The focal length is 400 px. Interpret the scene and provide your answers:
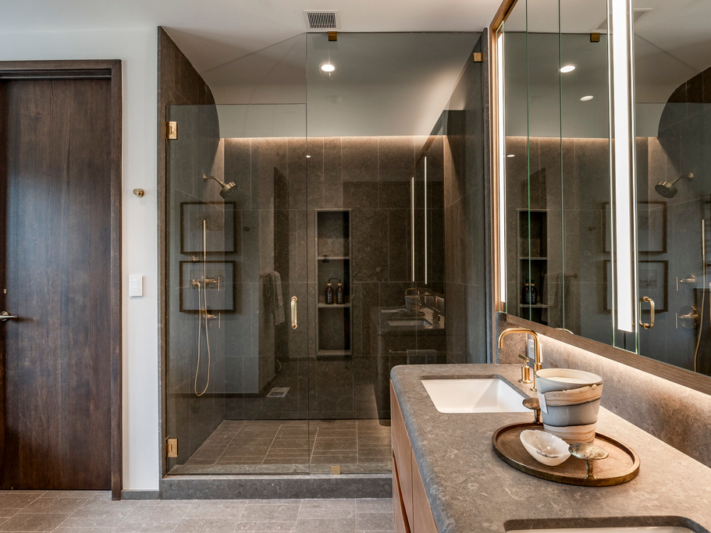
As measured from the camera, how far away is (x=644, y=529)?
72cm

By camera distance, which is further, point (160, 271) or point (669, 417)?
point (160, 271)

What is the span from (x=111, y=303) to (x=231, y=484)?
1229 millimetres

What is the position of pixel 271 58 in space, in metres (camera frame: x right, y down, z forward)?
(-0.54, -1.34, 2.60)

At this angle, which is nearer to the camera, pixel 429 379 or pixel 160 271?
pixel 429 379

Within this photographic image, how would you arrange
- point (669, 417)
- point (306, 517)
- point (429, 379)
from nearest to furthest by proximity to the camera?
point (669, 417)
point (429, 379)
point (306, 517)

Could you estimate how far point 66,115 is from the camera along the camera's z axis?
2.41m

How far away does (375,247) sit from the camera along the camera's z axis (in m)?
2.34

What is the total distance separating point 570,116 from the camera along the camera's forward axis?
142 cm

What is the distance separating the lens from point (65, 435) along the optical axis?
2.38 meters

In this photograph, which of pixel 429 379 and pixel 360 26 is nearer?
pixel 429 379

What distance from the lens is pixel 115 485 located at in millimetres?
2251

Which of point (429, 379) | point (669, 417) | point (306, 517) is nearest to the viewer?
point (669, 417)

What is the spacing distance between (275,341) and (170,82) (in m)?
1.66

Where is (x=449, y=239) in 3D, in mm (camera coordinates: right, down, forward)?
(543, -157, 2324)

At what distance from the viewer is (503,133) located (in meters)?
2.13

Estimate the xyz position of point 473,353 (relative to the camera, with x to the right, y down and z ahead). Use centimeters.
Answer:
(69, 51, 237)

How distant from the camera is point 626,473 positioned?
85 centimetres

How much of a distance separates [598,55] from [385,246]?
1337mm

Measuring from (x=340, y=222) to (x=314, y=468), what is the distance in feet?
4.65

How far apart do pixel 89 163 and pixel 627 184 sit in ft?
8.91

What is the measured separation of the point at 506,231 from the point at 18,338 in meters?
2.86

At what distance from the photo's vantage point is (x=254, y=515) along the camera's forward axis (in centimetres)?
212
